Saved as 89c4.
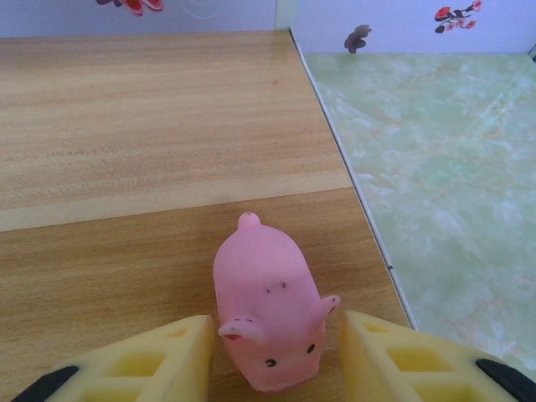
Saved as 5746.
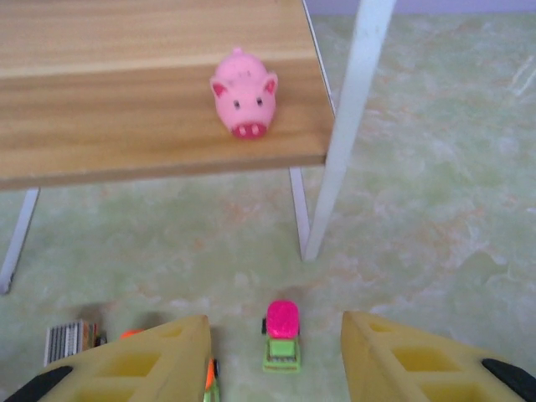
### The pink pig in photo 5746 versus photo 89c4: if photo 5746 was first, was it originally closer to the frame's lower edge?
no

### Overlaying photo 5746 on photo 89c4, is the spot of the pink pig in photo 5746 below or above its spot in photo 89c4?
above

